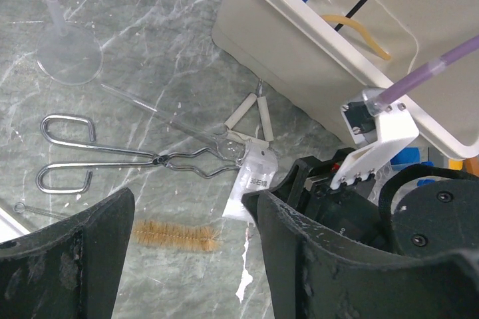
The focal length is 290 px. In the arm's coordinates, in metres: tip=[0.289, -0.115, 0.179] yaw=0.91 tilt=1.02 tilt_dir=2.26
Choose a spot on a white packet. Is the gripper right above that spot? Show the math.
White packet: at (259, 167)
Where the gripper would land: (146, 190)
Error right in the image: about 0.128 m
Error up in the image: about 0.029 m
Image right, in the arm's axes = (cos(yaw), sin(yaw)) = (cos(0.91), sin(0.91)) = (0.614, 0.790)
Image up, in the arm's axes = (-sin(yaw), cos(yaw)) = (-0.790, 0.614)
Move = error right * image right + error up * image up = 0.128 * (0.614, 0.790) + 0.029 * (-0.790, 0.614) = (0.056, 0.119) m
Goal = tip + move = (0.289, -0.115) + (0.056, 0.119) = (0.345, 0.004) m
Length of the move = sqrt(0.056^2 + 0.119^2) = 0.132 m
Lined up (within 0.02 m)? 0.132 >= 0.02, so no
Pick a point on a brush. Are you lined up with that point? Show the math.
Brush: at (159, 234)
Where the gripper would land: (146, 190)
Error right in the image: about 0.012 m
Error up in the image: about -0.044 m
Image right, in the arm's axes = (cos(yaw), sin(yaw)) = (cos(0.91), sin(0.91)) = (0.614, 0.790)
Image up, in the arm's axes = (-sin(yaw), cos(yaw)) = (-0.790, 0.614)
Move = error right * image right + error up * image up = 0.012 * (0.614, 0.790) + (-0.044) * (-0.790, 0.614) = (0.042, -0.018) m
Goal = tip + move = (0.289, -0.115) + (0.042, -0.018) = (0.331, -0.133) m
Length of the move = sqrt(0.042^2 + (-0.018)^2) = 0.046 m
Lined up (within 0.02 m)? 0.046 >= 0.02, so no
